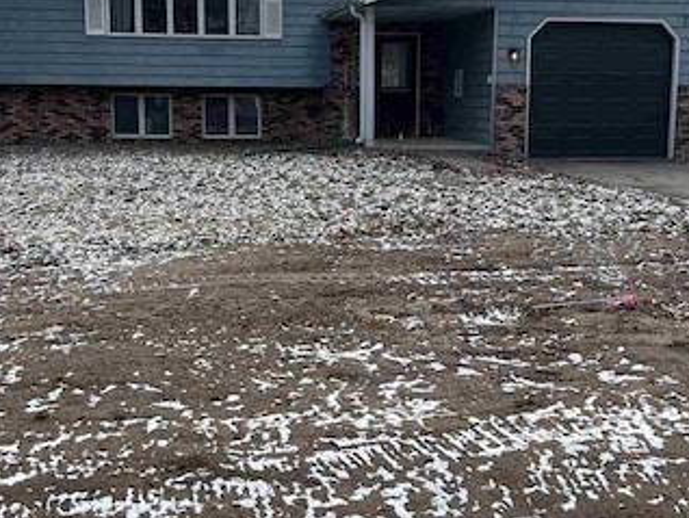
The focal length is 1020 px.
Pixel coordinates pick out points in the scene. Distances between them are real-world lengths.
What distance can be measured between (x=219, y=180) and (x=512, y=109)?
5.62 metres

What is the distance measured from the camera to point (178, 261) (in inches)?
264

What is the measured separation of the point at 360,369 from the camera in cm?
442

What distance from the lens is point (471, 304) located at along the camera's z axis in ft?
18.3

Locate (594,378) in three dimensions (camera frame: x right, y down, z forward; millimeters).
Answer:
(1047, 498, 4292)

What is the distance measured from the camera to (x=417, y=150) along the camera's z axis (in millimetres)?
15213

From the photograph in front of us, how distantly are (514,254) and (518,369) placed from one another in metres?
2.66

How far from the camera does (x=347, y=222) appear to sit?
834 centimetres

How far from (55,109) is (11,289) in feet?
41.5

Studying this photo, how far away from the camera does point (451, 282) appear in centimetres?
613

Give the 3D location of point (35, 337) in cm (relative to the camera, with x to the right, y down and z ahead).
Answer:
(-146, 37, 484)

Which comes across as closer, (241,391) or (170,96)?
(241,391)

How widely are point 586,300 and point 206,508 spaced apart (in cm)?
316

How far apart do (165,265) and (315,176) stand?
525 cm

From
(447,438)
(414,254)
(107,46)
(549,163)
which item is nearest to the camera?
(447,438)

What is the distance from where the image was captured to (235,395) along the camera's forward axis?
4051 mm

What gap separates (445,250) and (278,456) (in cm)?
392

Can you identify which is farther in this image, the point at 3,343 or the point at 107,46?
the point at 107,46

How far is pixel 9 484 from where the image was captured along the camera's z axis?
3211 mm

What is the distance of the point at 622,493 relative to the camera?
3.20 m

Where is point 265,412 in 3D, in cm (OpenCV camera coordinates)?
(-30, 58, 386)

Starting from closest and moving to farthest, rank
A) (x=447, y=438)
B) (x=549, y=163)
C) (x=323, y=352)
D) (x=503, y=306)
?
(x=447, y=438), (x=323, y=352), (x=503, y=306), (x=549, y=163)
